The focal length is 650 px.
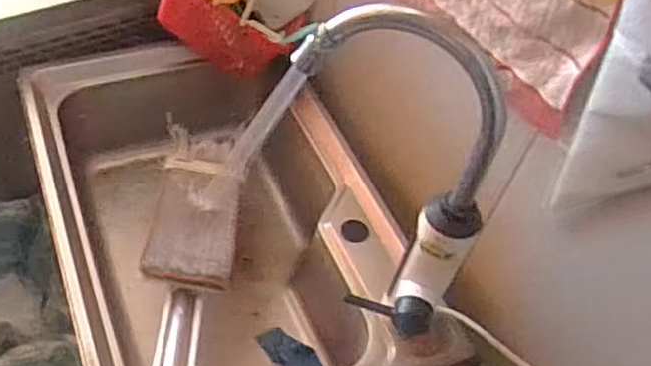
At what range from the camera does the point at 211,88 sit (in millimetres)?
1110

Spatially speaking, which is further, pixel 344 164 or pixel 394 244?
pixel 344 164

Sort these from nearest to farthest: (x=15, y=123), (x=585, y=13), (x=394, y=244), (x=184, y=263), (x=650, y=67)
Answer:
(x=650, y=67) → (x=585, y=13) → (x=184, y=263) → (x=394, y=244) → (x=15, y=123)

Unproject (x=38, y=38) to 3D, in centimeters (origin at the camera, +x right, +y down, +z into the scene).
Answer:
(-46.7, -23.6, 102.8)

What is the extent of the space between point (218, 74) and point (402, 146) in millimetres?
325

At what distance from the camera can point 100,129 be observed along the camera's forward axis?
1103 millimetres

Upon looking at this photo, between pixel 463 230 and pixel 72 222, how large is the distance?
0.52 meters

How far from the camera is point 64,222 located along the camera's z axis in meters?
0.84

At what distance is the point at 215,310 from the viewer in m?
0.97

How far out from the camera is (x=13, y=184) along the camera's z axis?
3.855ft

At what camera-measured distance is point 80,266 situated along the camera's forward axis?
81.5cm

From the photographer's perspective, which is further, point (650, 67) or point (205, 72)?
point (205, 72)

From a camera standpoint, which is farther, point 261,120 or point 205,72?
point 205,72

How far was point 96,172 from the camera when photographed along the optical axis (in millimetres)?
1114

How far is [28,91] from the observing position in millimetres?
982

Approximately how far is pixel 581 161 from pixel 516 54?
0.14 m

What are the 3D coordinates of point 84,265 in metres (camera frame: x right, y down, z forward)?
(-0.318, 0.108, 0.821)

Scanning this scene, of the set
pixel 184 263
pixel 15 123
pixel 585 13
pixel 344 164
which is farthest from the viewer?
pixel 15 123

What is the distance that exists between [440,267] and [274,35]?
511 millimetres

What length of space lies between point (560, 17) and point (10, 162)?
3.079ft

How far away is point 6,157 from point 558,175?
927 mm

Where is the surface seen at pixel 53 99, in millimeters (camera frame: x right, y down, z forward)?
(-445, -138, 1030)

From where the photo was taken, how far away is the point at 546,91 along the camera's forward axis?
729mm
